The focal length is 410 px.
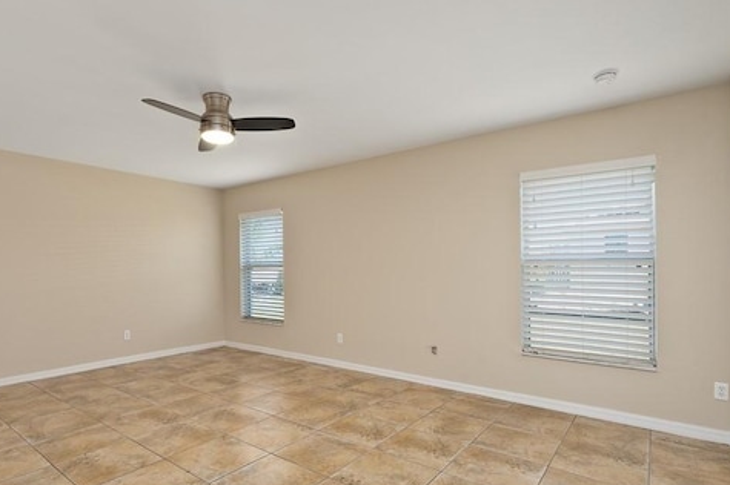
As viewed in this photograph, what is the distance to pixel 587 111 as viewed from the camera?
3.77m

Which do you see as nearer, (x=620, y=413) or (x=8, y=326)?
(x=620, y=413)

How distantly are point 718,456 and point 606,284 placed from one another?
133 cm

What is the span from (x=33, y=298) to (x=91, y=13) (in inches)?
148

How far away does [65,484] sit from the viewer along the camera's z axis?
2.15m

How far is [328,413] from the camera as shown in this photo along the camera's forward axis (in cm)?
348

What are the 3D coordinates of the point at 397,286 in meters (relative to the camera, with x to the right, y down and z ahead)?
(0.34, 0.51, 4.75)

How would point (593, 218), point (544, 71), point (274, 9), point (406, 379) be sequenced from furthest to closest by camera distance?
point (406, 379), point (593, 218), point (544, 71), point (274, 9)

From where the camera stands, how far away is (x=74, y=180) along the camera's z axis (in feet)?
15.8

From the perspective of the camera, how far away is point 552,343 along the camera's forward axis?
381 cm

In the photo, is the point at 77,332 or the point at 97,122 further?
the point at 77,332

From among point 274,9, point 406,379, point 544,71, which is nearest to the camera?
point 274,9

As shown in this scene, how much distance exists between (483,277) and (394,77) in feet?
6.90

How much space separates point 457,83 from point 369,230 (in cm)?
217

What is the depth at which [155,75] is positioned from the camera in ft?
9.15

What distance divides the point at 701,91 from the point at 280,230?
4551mm

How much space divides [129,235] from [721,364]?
20.3 ft

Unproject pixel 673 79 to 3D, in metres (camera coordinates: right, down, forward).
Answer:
(2.11, -1.11, 3.24)

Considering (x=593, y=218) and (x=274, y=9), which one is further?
(x=593, y=218)

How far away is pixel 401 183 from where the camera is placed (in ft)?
15.7

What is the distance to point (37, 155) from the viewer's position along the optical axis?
447 centimetres

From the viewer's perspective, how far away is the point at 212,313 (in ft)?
21.0

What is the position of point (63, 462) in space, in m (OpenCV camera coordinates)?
(-1.97, 1.44, 2.40)
